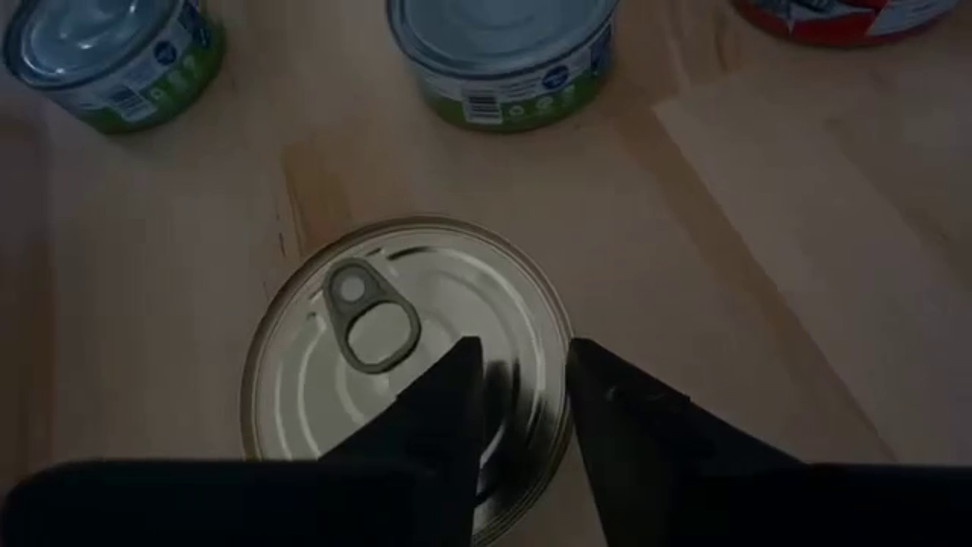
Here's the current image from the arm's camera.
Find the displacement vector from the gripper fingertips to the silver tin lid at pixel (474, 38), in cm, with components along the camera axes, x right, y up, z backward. (-1.5, 10.1, -5.7)
